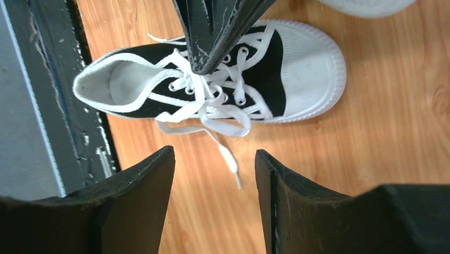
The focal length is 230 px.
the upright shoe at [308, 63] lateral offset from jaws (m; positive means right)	0.073
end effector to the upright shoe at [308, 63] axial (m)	0.070
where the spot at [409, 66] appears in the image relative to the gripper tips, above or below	above
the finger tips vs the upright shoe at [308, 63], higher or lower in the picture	lower
